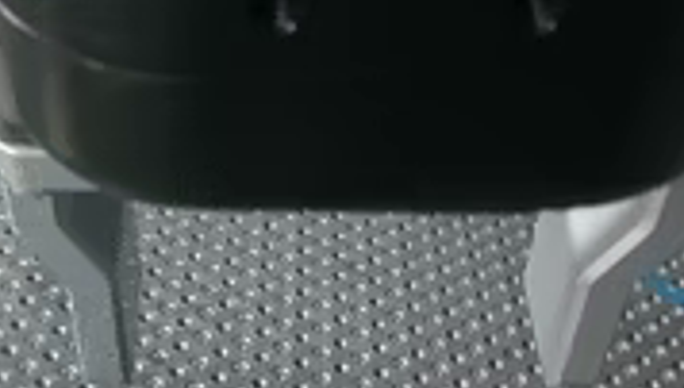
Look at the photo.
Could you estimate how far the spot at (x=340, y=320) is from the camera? Roughly 605 millimetres.
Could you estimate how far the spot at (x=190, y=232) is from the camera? Roughly 650 millimetres.
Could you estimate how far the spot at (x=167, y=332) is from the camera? Roughly 571 millimetres.
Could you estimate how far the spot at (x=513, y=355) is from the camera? Roughly 607 millimetres.
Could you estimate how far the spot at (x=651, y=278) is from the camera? Roughly 695 millimetres.
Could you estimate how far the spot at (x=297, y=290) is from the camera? Roughly 622 millimetres.
